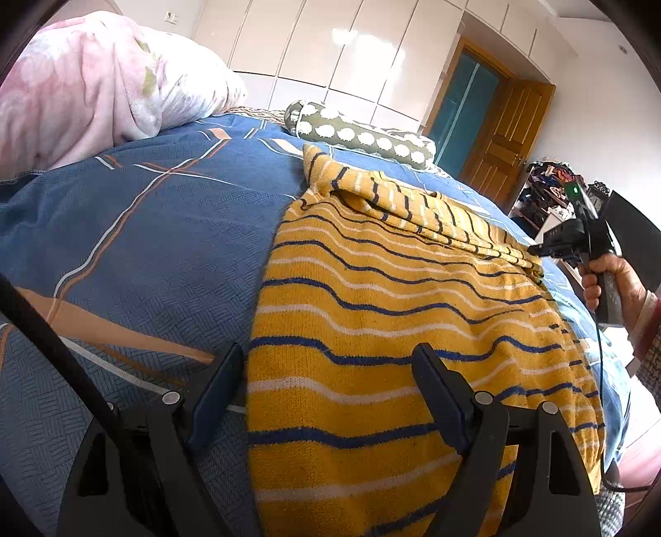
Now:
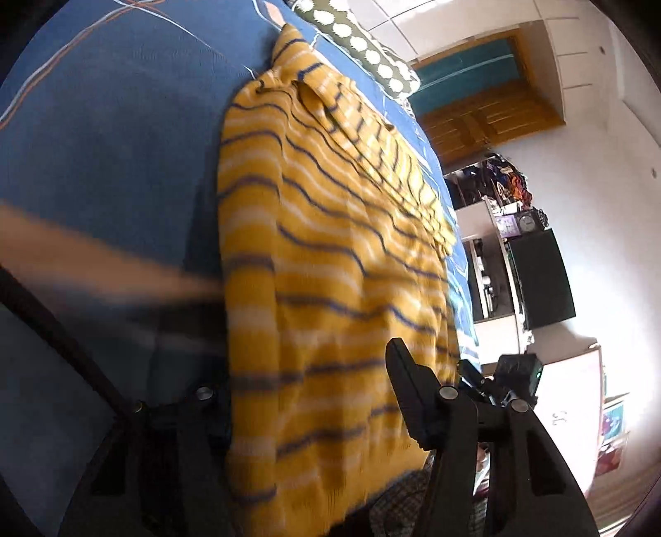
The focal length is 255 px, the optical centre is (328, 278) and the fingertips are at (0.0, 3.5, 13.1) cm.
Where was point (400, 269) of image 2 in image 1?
[502, 306]
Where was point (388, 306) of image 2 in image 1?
[503, 340]
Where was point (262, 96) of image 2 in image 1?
[307, 211]
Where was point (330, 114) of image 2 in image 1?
[375, 205]
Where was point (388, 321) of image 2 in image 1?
[508, 352]
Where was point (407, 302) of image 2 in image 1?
[520, 330]
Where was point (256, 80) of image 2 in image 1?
[298, 200]
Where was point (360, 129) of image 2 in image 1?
[408, 205]
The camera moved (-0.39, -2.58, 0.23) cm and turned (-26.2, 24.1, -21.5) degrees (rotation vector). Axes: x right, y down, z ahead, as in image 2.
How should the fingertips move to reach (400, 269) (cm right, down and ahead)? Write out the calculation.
Same point in image 1: (502, 306)
Lens distortion: too large to triangulate
Estimated depth ≈ 23.1 cm
Right of the camera = (x - centre x) · depth / focal length = (400 - 328) · 23.1 / 255 = 6.5 cm
Down from the camera = (y - centre y) · depth / focal length = (269 - 278) · 23.1 / 255 = -0.8 cm
Offset = (right, down, depth) - fingertips = (6.5, -0.8, 23.1) - (0.0, 3.5, 13.1) = (6.5, -4.3, 10.0) cm
If I closed now, would that point be between the fingertips? no
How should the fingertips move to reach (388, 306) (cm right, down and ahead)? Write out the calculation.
Same point in image 1: (503, 340)
Lens distortion: too large to triangulate
Estimated depth ≈ 18.0 cm
Right of the camera = (x - centre x) · depth / focal length = (388 - 328) · 18.0 / 255 = 4.2 cm
Down from the camera = (y - centre y) · depth / focal length = (306 - 278) · 18.0 / 255 = 2.0 cm
Offset = (right, down, depth) - fingertips = (4.2, 2.0, 18.0) - (0.0, 3.5, 13.1) = (4.2, -1.5, 4.9) cm
If I closed now, would that point be between the fingertips? no
